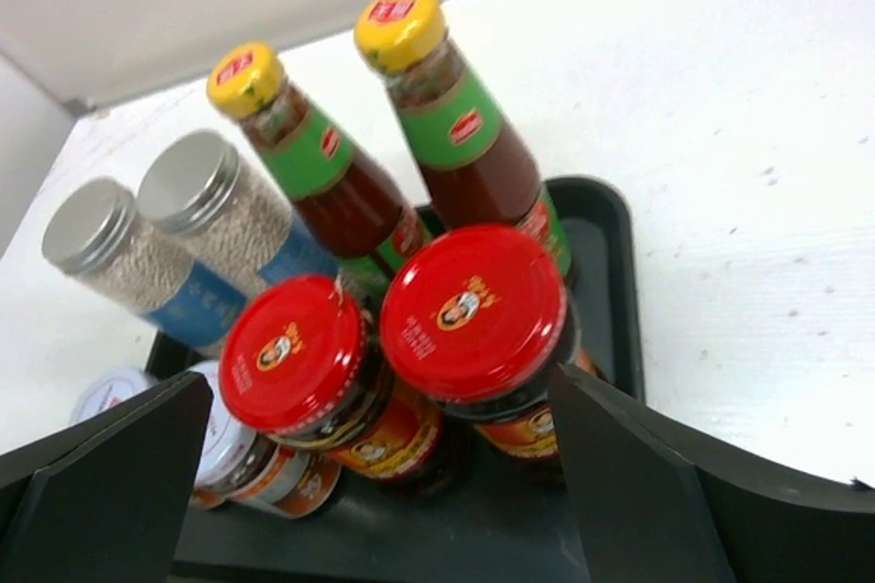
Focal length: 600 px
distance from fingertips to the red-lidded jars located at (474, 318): 6.1 centimetres
